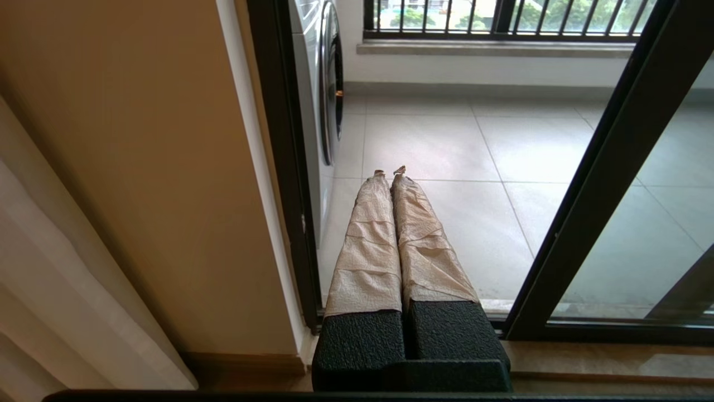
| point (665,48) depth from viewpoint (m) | 0.482 |
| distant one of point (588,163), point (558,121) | point (558,121) |
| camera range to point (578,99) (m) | 2.058 |
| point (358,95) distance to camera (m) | 2.134 |
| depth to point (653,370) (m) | 0.899 |
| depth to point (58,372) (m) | 0.520 |
